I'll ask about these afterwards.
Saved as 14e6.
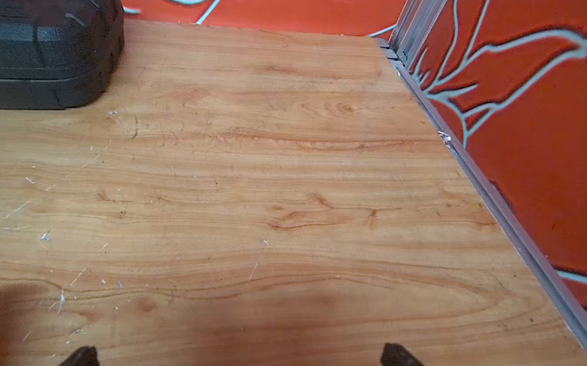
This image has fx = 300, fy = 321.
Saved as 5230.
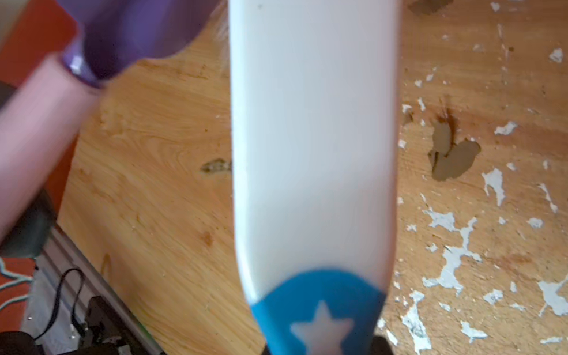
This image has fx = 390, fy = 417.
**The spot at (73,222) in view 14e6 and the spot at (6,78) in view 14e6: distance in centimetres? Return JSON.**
{"value_cm": 13.1}

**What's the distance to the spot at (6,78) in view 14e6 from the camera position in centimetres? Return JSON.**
{"value_cm": 19.8}

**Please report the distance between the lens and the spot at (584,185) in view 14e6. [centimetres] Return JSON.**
{"value_cm": 27.9}

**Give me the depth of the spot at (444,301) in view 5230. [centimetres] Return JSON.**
{"value_cm": 22.4}

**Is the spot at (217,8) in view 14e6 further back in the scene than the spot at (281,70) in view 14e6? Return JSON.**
{"value": true}

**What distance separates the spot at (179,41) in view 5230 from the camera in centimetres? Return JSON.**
{"value_cm": 12.9}

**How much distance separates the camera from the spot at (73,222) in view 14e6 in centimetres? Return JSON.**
{"value_cm": 17.2}

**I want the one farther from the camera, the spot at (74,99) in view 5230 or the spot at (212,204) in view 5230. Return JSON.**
{"value": "spot at (212,204) in view 5230"}

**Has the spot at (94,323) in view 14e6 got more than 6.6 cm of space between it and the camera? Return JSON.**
{"value": true}

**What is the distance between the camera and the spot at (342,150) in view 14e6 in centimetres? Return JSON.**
{"value_cm": 28.2}

